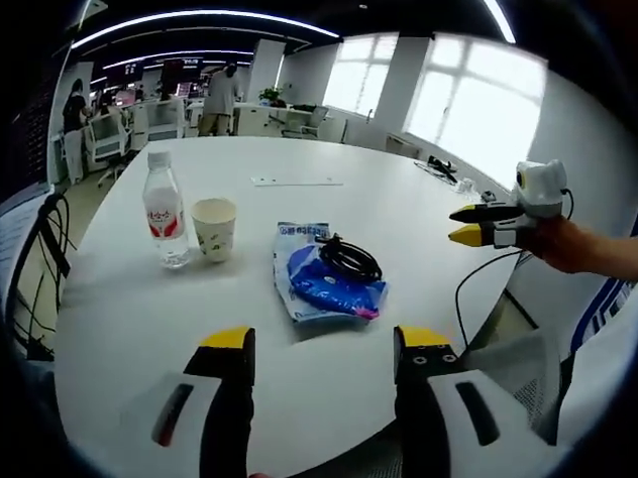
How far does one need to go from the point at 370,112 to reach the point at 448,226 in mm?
3263

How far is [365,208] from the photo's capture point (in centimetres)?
58.0

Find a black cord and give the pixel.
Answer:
(457, 289)

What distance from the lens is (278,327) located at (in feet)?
0.83

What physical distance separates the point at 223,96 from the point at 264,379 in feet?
9.61

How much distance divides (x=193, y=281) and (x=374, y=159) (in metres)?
1.10

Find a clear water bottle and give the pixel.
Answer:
(164, 210)

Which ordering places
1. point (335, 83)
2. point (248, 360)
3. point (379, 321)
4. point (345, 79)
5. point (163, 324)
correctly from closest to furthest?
point (248, 360) < point (163, 324) < point (379, 321) < point (345, 79) < point (335, 83)

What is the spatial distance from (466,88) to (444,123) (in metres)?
0.62

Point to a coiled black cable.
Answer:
(348,258)

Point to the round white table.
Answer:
[136,319]

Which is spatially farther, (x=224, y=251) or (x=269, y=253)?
(x=269, y=253)

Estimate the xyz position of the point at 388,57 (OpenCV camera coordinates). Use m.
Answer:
(1.146, -3.066, 2.495)

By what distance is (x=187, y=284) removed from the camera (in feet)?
0.85

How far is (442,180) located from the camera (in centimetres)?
131.0

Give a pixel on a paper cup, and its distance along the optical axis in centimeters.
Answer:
(213,229), 26.2 centimeters

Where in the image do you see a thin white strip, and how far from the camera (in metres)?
(296,183), 0.606 metres

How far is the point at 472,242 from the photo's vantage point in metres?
0.23

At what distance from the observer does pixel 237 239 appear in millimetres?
363

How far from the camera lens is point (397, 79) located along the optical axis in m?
2.44

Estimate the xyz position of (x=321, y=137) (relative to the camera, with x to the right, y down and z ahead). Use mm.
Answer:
(37, -1797, 3494)

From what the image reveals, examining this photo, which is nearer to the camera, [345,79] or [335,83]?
[345,79]

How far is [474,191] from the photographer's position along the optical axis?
1.46 m
